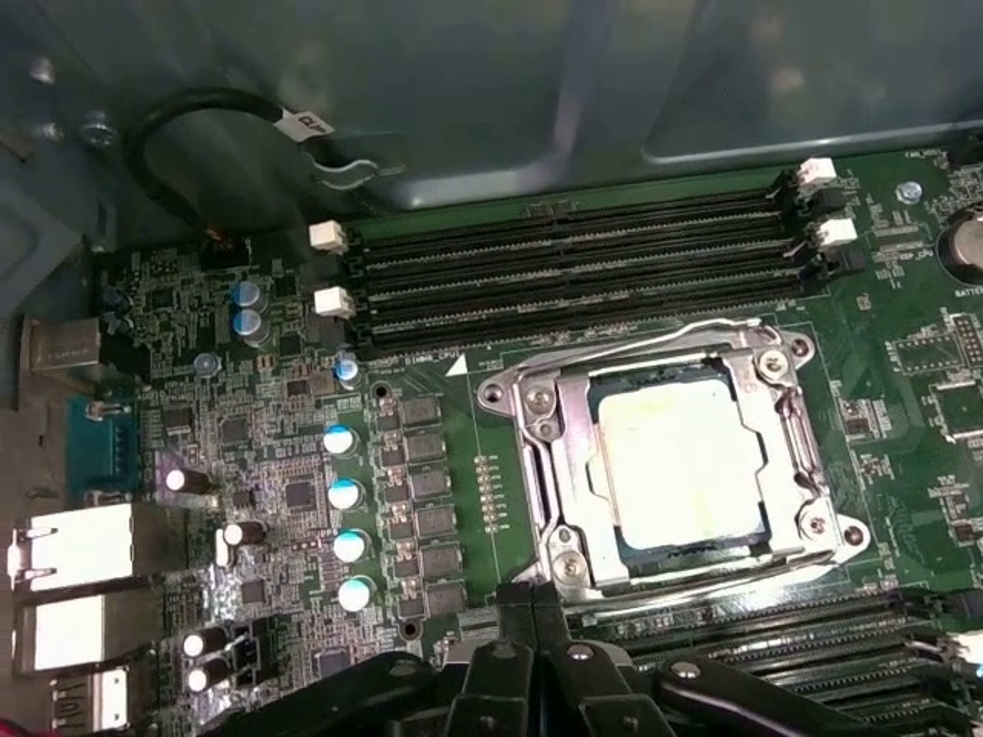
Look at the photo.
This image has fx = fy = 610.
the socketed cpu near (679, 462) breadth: 0.044 m
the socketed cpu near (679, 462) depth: 0.167 m
